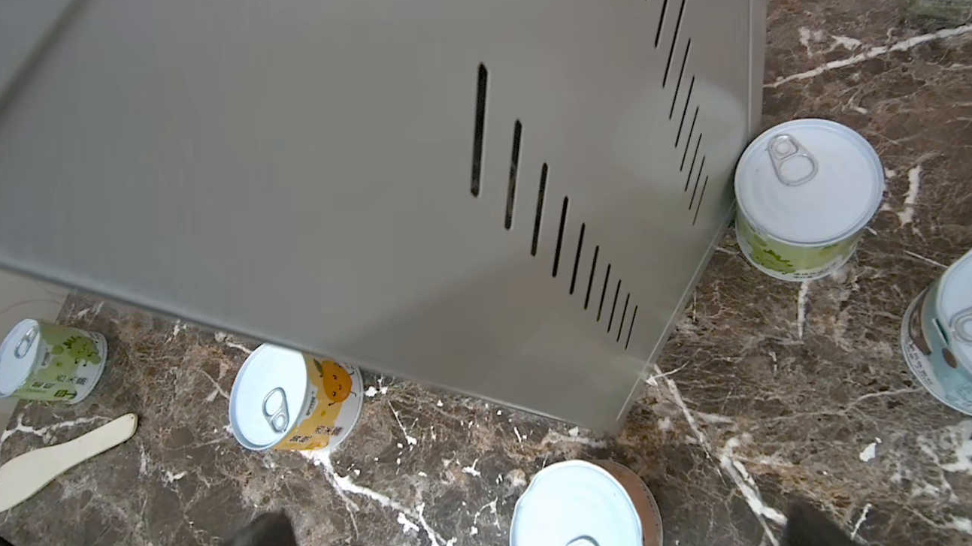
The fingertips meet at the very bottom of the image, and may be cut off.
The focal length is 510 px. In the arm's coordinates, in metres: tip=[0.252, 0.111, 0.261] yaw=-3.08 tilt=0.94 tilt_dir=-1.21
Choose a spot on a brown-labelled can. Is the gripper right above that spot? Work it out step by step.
Brown-labelled can: pixel (584, 540)
Spot straight below the gripper: (685, 502)
Error right in the image: about -0.047 m
Error up in the image: about -0.016 m
Image right, in the arm's axes = (cos(yaw), sin(yaw)) = (cos(-3.08), sin(-3.08)) = (-0.998, -0.062)
Image up, in the arm's axes = (-sin(yaw), cos(yaw)) = (0.062, -0.998)
Move = error right * image right + error up * image up = -0.047 * (-0.998, -0.062) + (-0.016) * (0.062, -0.998) = (0.046, 0.019) m
Target = tip + move = (0.252, 0.111) + (0.046, 0.019) = (0.298, 0.130) m
Distance to move = sqrt(0.046^2 + 0.019^2) = 0.050 m
Lined up (within 0.02 m)? 0.050 >= 0.02, so no
